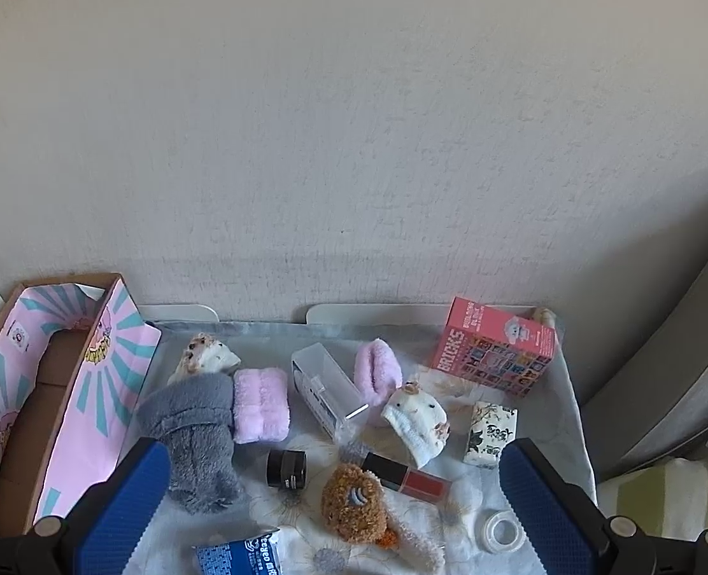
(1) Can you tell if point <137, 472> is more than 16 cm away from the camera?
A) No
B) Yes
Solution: A
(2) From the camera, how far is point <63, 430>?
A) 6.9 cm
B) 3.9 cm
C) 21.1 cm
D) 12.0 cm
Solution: C
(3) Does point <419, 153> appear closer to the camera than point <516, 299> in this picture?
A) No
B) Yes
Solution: B
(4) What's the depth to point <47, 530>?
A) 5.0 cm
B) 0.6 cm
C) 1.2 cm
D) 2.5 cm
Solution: A
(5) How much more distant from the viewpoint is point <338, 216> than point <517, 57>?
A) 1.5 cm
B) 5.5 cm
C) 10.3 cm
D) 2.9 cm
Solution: C
